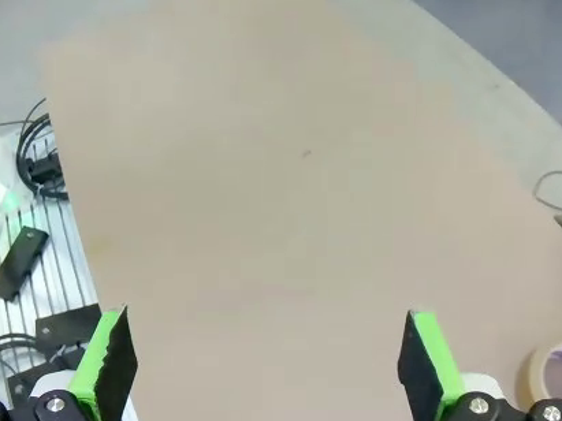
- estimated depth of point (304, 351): 0.566 m
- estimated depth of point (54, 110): 0.853 m
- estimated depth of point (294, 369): 0.554 m
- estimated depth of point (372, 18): 2.351 m
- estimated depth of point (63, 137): 0.807 m
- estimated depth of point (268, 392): 0.540 m
